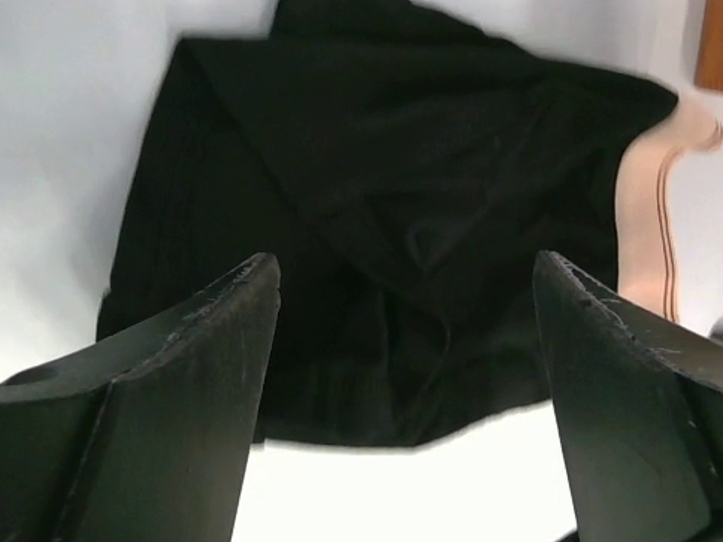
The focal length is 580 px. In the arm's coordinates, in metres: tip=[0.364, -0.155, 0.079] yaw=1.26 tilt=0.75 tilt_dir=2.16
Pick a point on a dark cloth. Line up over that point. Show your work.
Dark cloth: pixel (378, 144)
Spot straight below the gripper: (314, 200)
Offset right in the picture ≈ 0.024 m
Offset up in the picture ≈ 0.017 m
Picture right, in the arm's axes = (cos(yaw), sin(yaw)) = (cos(1.26), sin(1.26)) = (0.306, 0.952)
Picture up, in the arm's axes = (-sin(yaw), cos(yaw)) = (-0.952, 0.306)
Move = offset right × picture right + offset up × picture up = 0.024 × (0.306, 0.952) + 0.017 × (-0.952, 0.306) = (-0.009, 0.028) m
Target = tip + move = (0.364, -0.155) + (-0.009, 0.028) = (0.355, -0.127) m
Distance to move = √((-0.009)² + 0.028²) = 0.029 m
Lined up before the move (within 0.02 m)? 0.029 ≥ 0.02, so no
